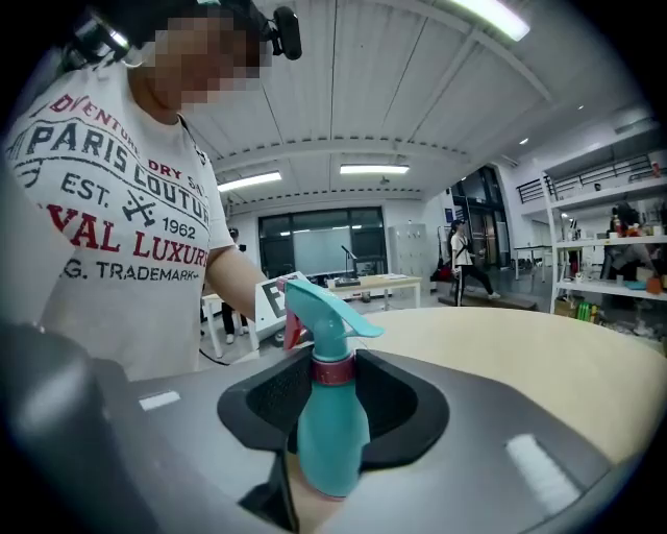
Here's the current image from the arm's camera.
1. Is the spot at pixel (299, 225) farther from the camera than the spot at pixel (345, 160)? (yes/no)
Yes.
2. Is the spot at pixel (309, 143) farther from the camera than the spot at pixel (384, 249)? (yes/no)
No.
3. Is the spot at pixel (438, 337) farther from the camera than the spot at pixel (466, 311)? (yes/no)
No.
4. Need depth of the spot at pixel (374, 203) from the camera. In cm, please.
391
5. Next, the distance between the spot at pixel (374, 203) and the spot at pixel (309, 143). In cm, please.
246
